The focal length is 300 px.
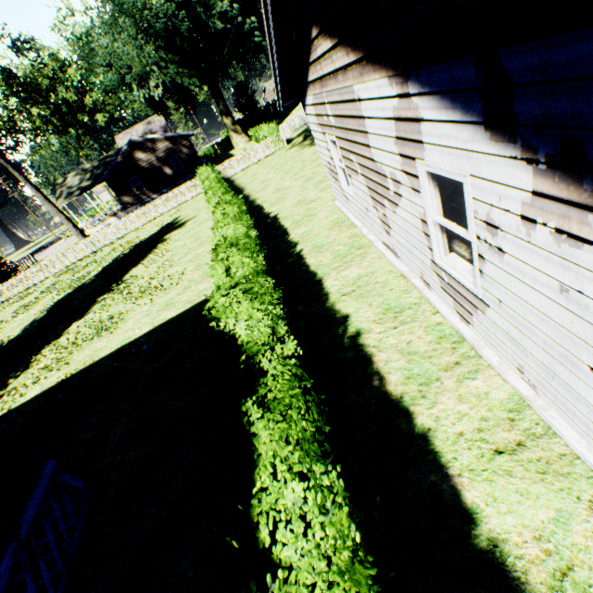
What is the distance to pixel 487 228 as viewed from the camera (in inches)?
115

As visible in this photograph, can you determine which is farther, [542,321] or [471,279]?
[471,279]

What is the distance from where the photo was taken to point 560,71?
166 centimetres

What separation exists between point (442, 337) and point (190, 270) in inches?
406

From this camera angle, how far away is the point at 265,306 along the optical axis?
14.4 feet

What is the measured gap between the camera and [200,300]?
31.6 feet

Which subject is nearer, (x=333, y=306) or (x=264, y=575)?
(x=264, y=575)

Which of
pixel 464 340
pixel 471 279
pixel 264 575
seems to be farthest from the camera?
pixel 464 340

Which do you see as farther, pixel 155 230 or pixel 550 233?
pixel 155 230

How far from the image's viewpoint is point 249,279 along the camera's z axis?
540cm

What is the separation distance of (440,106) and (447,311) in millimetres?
3129

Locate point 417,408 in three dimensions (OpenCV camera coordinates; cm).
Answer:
(166, 153, 407)

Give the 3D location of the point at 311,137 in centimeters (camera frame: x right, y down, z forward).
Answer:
(131, -1358, 2534)

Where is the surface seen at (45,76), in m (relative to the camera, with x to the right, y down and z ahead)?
(-36.30, -31.87, 42.94)

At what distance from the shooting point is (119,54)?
103 ft

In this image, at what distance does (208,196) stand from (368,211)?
858cm

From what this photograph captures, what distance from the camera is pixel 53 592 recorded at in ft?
13.1

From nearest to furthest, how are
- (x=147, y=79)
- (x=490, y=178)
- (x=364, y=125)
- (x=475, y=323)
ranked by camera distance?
1. (x=490, y=178)
2. (x=475, y=323)
3. (x=364, y=125)
4. (x=147, y=79)

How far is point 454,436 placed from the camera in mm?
3619

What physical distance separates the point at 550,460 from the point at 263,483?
9.86 feet

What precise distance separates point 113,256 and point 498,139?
24403mm

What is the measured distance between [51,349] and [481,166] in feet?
49.2

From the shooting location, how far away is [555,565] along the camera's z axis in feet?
8.37
